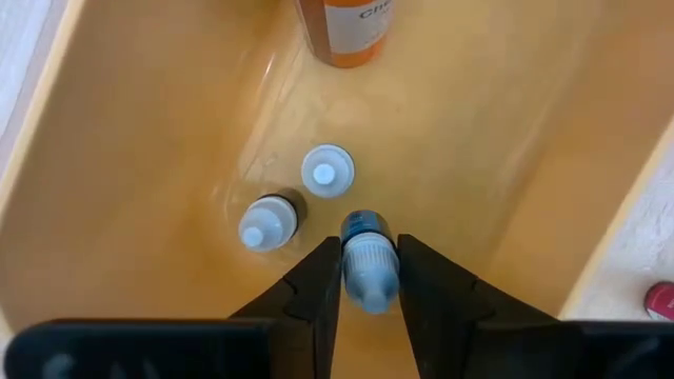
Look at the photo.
How far are the gripper fingertips from the orange bottle at pixel x=344, y=22?
A: 36.5 centimeters B: 6.9 centimeters C: 20.9 centimeters D: 12.0 centimeters
B: 6.9 centimeters
